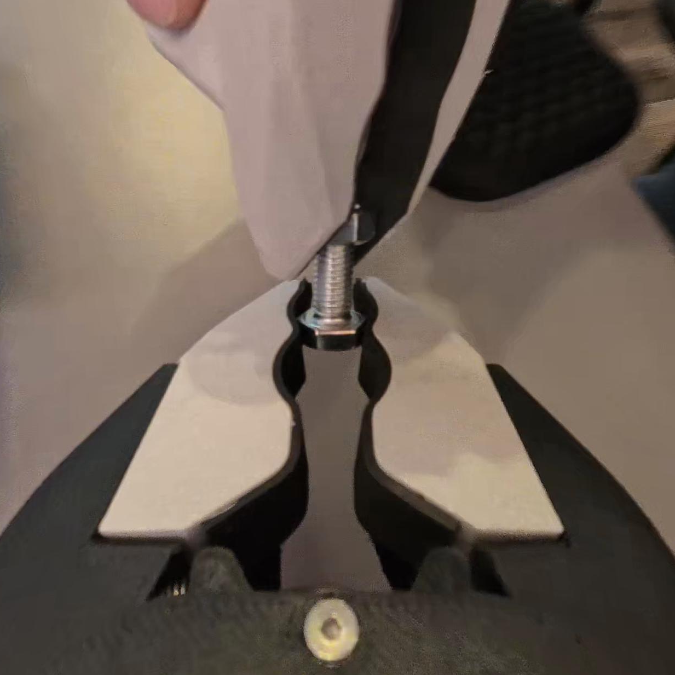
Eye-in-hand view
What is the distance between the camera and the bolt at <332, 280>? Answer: approximately 0.104 meters
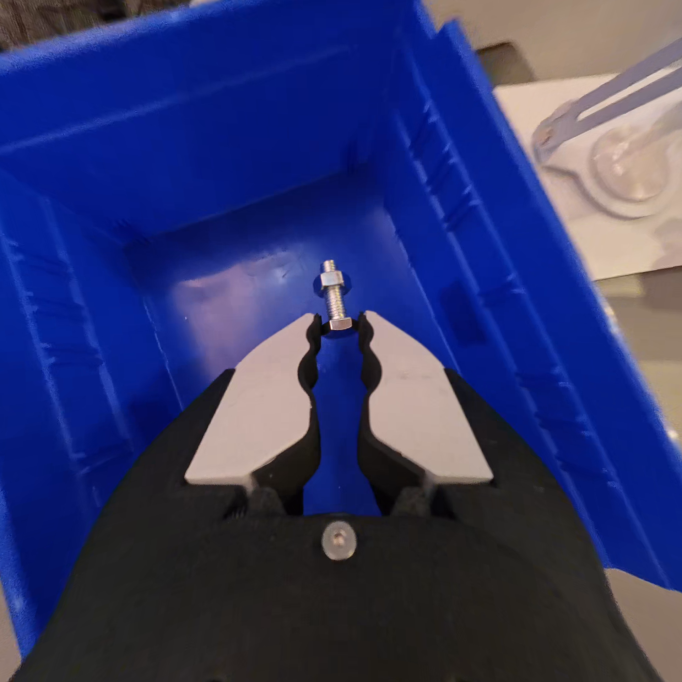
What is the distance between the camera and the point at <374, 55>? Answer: approximately 0.147 meters
